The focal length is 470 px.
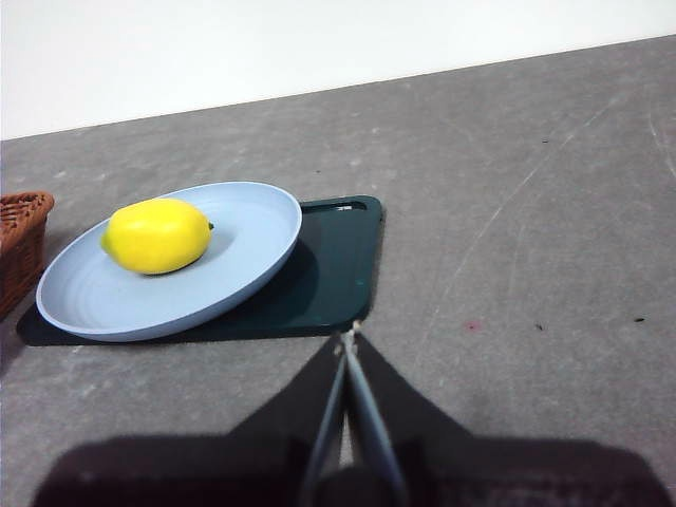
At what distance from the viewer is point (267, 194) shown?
41.5 cm

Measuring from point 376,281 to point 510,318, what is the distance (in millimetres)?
95

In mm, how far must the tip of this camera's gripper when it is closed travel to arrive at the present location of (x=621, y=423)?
166

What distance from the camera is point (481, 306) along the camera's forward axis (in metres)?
0.30

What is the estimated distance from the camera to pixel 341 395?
0.357 ft

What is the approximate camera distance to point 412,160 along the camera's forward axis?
0.49m

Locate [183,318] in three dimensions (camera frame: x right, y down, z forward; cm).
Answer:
(-9.9, 4.1, 29.1)

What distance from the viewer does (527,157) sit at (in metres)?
0.44

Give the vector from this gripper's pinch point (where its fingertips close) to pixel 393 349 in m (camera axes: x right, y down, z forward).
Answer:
(0.027, 0.028, 0.160)

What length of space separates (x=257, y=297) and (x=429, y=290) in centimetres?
12.1

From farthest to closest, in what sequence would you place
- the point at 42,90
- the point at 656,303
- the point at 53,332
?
the point at 42,90
the point at 53,332
the point at 656,303

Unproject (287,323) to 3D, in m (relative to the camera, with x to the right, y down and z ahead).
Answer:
(-0.038, 0.047, 0.310)

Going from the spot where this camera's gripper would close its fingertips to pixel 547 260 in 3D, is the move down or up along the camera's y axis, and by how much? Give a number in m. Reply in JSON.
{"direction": "up", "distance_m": 0.024}

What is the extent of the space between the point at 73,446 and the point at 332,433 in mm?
237

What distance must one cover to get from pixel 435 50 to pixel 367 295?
20.46 inches

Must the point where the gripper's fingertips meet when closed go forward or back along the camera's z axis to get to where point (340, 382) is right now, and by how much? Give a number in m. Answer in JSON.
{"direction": "back", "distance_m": 0.018}

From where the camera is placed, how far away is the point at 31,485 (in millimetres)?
250

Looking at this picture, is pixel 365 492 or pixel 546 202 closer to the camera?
pixel 365 492

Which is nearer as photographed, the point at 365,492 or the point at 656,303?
the point at 365,492

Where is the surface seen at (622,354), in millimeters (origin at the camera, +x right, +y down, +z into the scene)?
(144, 54, 250)

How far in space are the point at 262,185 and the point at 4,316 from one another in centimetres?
23.0

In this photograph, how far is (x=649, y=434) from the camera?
213 mm

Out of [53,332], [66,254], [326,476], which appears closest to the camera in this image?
[326,476]

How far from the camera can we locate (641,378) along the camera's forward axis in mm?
236

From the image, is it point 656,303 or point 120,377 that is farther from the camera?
point 120,377

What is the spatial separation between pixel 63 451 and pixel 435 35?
0.67 meters

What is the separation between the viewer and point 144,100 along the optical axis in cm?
78.5
